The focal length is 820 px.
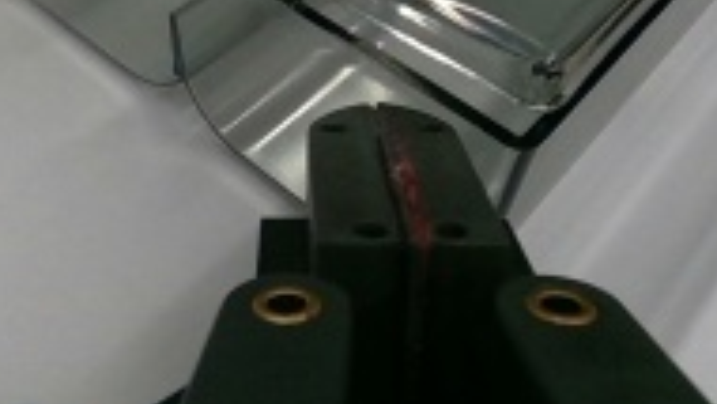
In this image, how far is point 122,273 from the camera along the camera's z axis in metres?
0.133

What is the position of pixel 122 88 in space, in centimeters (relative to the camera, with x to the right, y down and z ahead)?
(-4.6, -2.2, 15.5)

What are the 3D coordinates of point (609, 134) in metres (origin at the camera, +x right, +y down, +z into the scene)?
(0.048, -0.013, 0.160)

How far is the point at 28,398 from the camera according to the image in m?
0.120

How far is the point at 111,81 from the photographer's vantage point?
0.509 feet

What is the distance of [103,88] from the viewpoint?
0.154 metres

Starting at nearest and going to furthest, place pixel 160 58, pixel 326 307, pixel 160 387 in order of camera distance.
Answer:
1. pixel 326 307
2. pixel 160 387
3. pixel 160 58

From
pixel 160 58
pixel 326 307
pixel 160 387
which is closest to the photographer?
pixel 326 307

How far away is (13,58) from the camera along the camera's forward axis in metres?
0.156

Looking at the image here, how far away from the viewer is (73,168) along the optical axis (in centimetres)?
14.3

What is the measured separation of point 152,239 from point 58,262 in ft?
0.052

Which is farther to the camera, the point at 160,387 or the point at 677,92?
the point at 677,92

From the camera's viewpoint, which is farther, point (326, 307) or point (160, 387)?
point (160, 387)

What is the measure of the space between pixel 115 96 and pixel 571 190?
0.087 meters

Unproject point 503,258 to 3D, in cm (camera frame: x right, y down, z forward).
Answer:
(1.3, 0.5, 7.9)

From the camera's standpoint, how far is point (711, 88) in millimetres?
170

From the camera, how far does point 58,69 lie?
0.510ft

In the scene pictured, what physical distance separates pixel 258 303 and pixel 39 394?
6.6 centimetres

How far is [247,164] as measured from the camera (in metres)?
0.147

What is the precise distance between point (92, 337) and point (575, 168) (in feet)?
0.296
